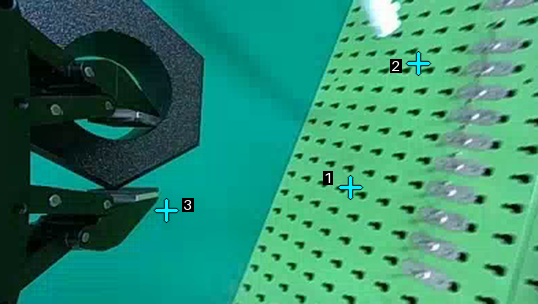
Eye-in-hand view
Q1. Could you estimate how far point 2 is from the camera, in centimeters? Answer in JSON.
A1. {"result_cm": 64.1}

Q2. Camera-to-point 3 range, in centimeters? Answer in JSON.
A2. {"result_cm": 60.3}

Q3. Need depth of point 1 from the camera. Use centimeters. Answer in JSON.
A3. {"result_cm": 63.8}

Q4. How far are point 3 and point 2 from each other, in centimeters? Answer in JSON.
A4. {"result_cm": 62.2}

